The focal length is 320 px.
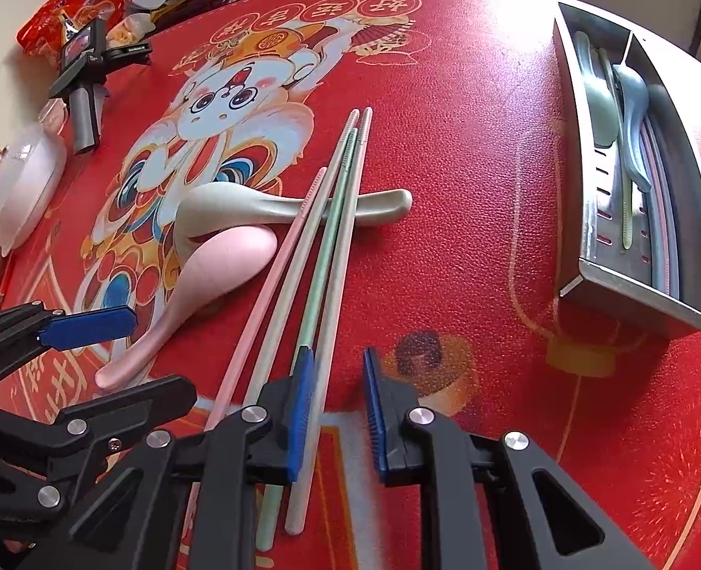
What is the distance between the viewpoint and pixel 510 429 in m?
0.11

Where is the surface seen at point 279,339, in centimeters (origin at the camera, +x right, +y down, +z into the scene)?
(-3.3, 2.5, 14.3)

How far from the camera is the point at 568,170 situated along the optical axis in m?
0.14

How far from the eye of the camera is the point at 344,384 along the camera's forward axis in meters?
0.14

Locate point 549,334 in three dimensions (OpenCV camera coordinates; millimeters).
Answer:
(89, 23, 121)

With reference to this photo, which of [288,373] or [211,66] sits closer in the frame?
[288,373]

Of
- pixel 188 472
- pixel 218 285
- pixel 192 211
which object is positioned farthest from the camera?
pixel 192 211

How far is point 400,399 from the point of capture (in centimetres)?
9.3

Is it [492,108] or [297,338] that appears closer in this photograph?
[297,338]

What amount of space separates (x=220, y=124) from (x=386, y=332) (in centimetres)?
21.2

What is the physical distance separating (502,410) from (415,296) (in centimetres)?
6.4

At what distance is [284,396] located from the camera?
95mm

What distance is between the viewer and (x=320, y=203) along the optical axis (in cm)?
15.6

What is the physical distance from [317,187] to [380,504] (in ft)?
0.52

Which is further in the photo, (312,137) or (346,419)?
(312,137)

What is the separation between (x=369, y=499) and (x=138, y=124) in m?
0.41

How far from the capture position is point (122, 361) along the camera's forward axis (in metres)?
0.15

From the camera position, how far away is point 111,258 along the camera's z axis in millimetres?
201

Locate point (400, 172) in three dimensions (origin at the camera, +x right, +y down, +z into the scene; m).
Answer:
(0.028, -0.061, 0.165)

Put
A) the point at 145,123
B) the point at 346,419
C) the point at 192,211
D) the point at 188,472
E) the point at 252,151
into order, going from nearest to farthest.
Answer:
the point at 188,472 < the point at 346,419 < the point at 192,211 < the point at 252,151 < the point at 145,123

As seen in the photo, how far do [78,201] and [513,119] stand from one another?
427mm

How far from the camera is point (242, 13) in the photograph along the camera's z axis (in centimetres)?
33.1
